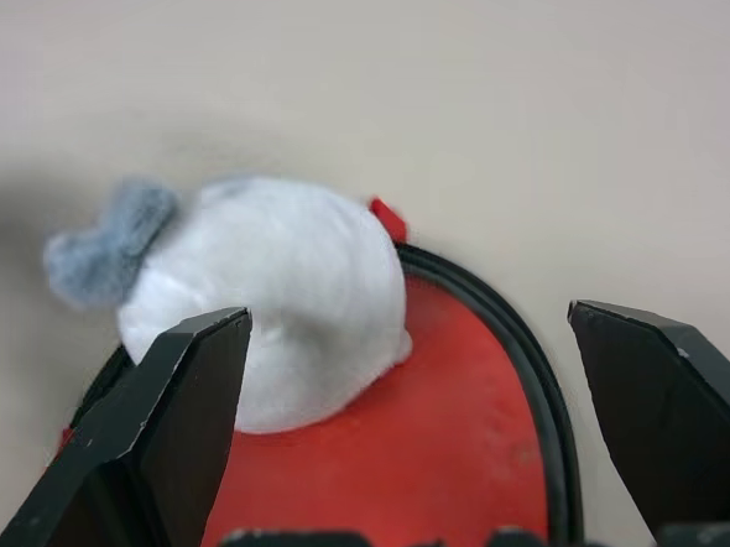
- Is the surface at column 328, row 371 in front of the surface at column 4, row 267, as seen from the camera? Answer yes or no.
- Yes
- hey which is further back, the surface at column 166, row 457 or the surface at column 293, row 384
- The surface at column 293, row 384
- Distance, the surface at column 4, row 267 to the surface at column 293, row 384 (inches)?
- 6.4 inches
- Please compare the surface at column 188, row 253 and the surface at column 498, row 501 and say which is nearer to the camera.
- The surface at column 188, row 253
